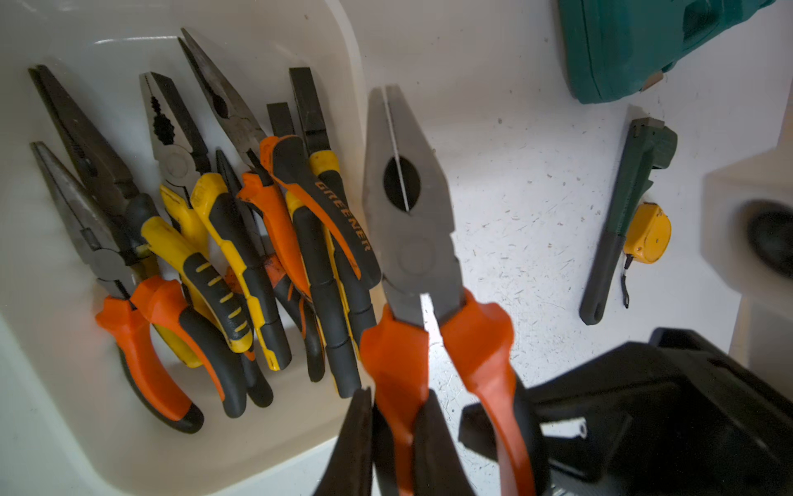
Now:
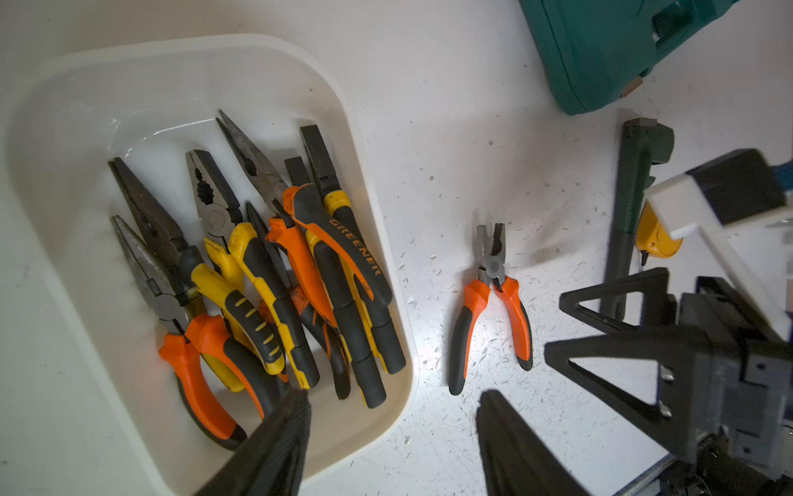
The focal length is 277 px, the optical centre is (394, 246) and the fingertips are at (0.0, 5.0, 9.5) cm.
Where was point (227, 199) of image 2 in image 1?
[191, 142]
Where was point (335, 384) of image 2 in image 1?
[309, 365]
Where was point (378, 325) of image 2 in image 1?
[358, 310]
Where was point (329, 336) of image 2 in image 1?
[305, 313]
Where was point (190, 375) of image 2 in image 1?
[135, 347]
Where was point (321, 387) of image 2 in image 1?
[293, 368]
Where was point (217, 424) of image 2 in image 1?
[167, 403]
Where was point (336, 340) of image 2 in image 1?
[313, 319]
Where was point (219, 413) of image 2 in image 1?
[171, 391]
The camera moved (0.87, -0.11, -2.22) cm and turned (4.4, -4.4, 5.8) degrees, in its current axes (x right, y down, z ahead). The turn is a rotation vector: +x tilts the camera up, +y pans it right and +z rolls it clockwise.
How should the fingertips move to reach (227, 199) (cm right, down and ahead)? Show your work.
Match in image 1: (191, 142)
Lens distortion: small, but non-square pixels can throw off triangulation
Depth ≈ 18.5 cm
Right of the camera ≈ -11.2 cm
Down from the camera ≈ -2.9 cm
Offset = (right, down, depth) - fingertips = (-11.2, -2.9, 18.5) - (0.0, 5.0, 9.5) = (-11.2, -7.9, 9.0) cm
Between the fingers? no
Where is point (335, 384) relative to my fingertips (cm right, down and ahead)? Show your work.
Match in image 1: (309, 365)
Lens distortion: small, but non-square pixels can throw off triangulation
Depth ≈ 22.7 cm
Right of the camera ≈ -4.8 cm
Down from the camera ≈ 10.6 cm
Offset = (right, down, depth) - fingertips = (-4.8, 10.6, 22.7) - (0.0, 5.0, 9.5) = (-4.8, 5.6, 13.2) cm
Between the fingers? no
